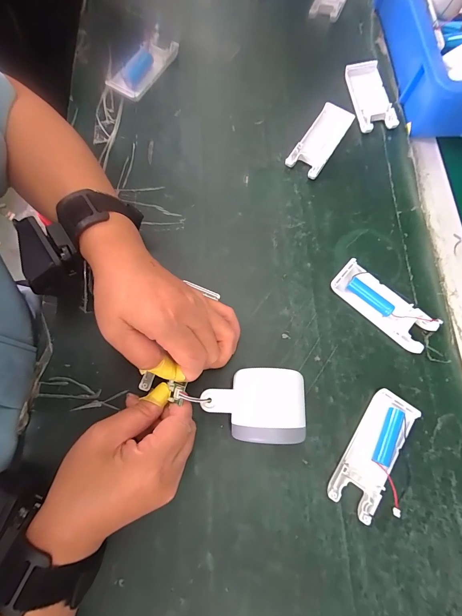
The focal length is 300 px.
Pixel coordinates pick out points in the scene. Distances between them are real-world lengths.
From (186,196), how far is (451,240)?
29.8cm

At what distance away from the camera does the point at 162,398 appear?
0.24m

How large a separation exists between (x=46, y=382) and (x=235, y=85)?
1.327 feet

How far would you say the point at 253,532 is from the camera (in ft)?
0.82

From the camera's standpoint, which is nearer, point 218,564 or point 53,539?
point 53,539

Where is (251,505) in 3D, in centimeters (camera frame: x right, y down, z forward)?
(1.8, 16.8, 25.5)

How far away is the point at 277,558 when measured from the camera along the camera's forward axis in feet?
0.81

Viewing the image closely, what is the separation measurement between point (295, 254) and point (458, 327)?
18.1 centimetres

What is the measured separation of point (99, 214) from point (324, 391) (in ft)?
0.83

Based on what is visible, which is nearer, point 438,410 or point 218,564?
point 218,564

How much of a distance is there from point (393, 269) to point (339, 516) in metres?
0.24

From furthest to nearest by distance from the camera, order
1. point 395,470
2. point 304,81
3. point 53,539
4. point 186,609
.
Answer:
1. point 304,81
2. point 395,470
3. point 186,609
4. point 53,539

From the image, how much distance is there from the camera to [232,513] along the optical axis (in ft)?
0.83

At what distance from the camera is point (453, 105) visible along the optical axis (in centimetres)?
31.6

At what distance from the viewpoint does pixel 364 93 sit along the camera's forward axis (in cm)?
37.7

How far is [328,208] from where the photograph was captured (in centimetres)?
33.8

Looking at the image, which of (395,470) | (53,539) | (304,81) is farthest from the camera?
(304,81)

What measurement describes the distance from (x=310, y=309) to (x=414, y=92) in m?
0.28

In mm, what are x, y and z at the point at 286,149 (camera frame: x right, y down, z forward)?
(65, -185, 350)

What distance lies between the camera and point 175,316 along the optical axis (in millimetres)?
218

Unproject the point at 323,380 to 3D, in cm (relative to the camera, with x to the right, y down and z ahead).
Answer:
(8.9, 7.0, 28.9)

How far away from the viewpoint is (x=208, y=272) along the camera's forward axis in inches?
12.56

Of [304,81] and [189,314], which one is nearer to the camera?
[189,314]
